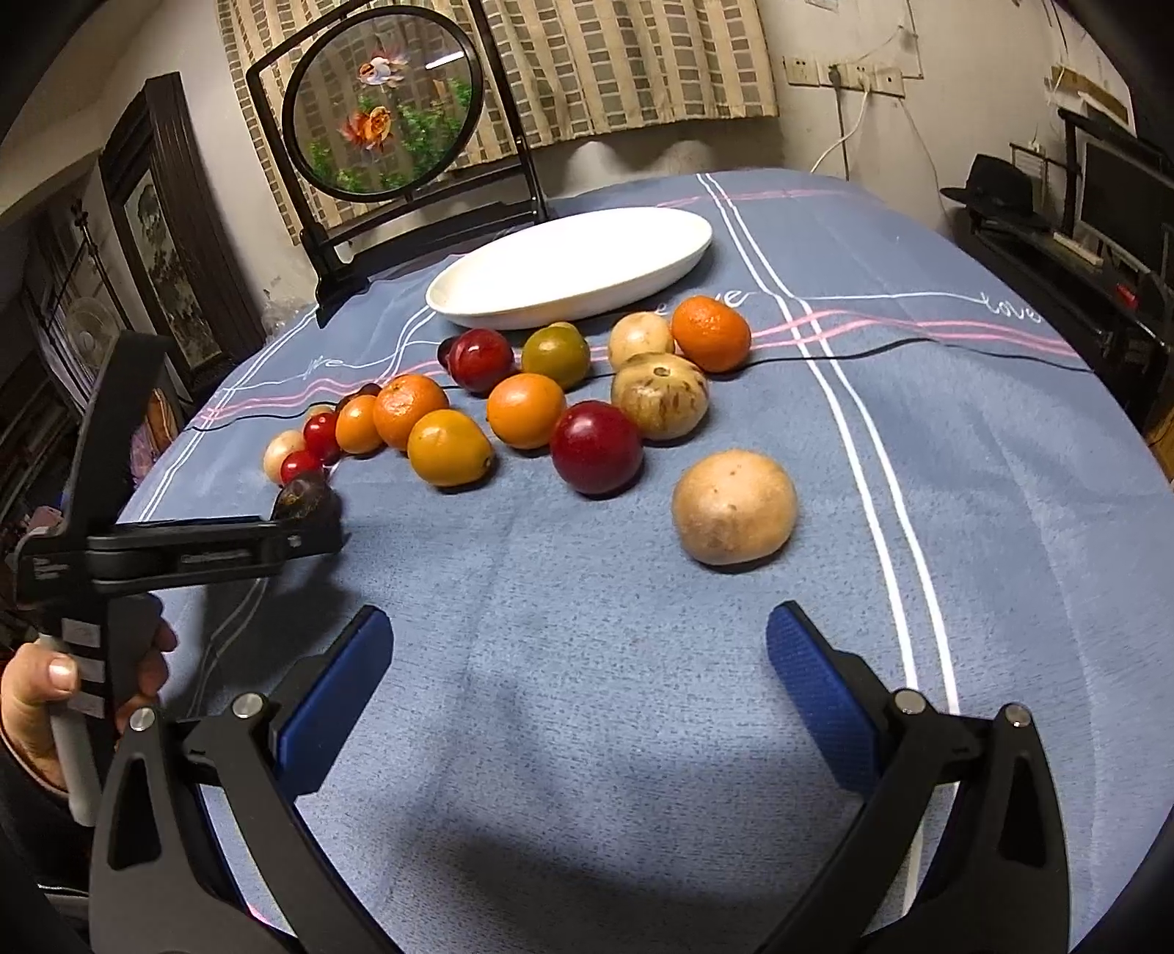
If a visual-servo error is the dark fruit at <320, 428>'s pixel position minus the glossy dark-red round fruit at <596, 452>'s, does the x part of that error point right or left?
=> left
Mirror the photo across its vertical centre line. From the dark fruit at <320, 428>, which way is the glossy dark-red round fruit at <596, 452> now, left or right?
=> left
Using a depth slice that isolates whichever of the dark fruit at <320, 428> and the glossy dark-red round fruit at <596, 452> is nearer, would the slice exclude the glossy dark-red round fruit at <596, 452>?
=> no
